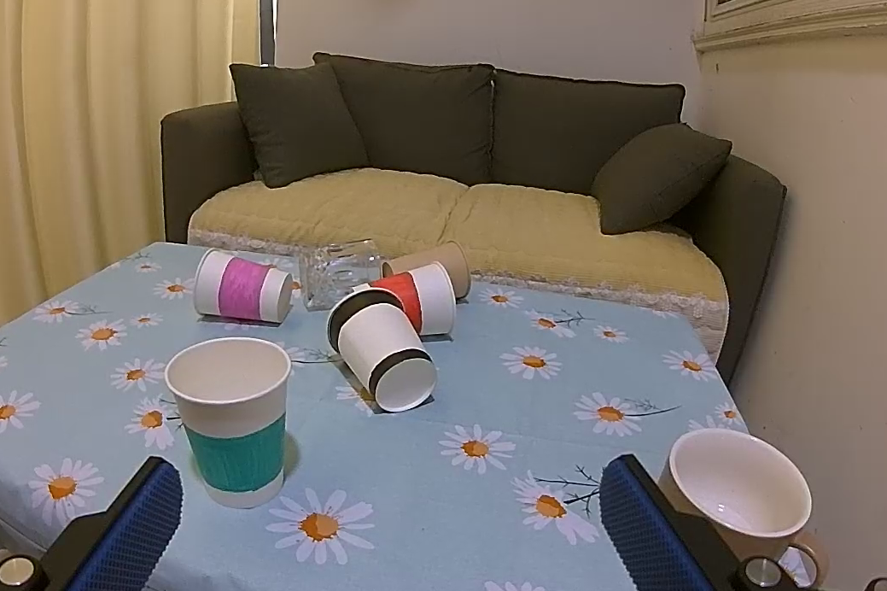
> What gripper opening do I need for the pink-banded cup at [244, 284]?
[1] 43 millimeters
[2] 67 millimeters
2
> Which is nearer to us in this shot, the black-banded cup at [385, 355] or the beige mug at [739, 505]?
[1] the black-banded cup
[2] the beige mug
2
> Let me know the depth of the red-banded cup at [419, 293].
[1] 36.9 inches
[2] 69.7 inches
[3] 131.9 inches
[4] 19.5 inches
4
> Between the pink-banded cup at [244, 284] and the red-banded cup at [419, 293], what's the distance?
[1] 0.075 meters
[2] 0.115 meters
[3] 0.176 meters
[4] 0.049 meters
3
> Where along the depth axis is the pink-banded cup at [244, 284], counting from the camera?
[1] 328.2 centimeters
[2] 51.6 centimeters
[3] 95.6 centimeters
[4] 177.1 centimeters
2
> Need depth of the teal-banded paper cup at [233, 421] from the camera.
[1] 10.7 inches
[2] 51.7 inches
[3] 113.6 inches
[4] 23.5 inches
1
